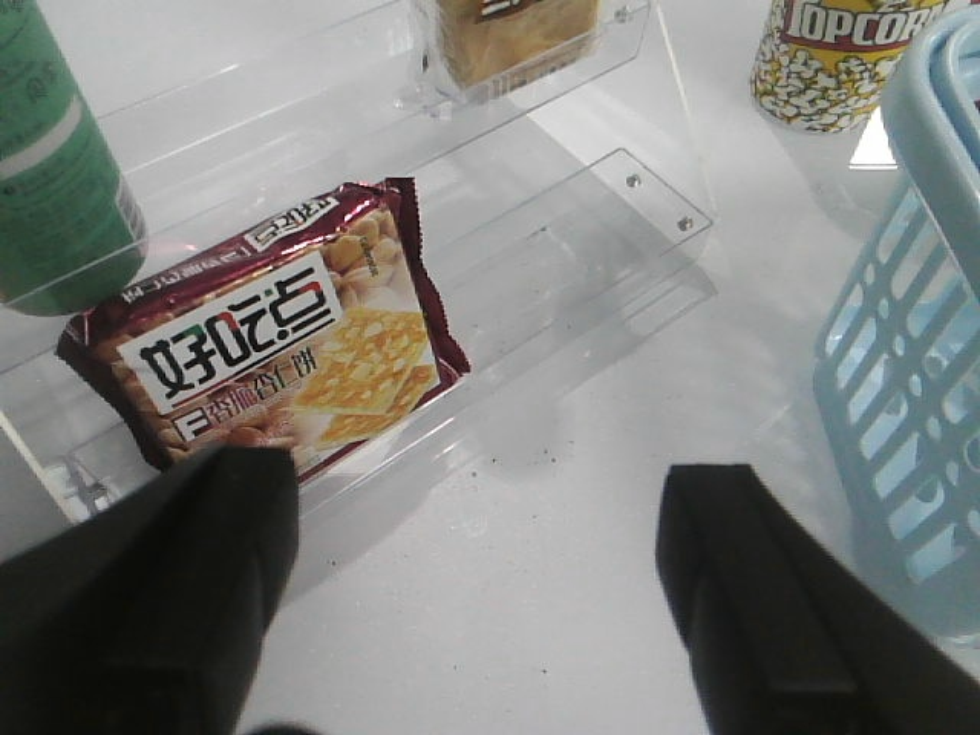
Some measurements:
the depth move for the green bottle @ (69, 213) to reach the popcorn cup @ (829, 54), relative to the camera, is farther
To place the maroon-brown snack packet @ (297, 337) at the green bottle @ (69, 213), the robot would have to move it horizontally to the left in the image.
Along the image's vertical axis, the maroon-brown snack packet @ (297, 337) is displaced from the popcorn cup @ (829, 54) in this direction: down.
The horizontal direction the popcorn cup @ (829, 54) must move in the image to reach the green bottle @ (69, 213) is left.
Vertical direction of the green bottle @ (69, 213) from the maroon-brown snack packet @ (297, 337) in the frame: up
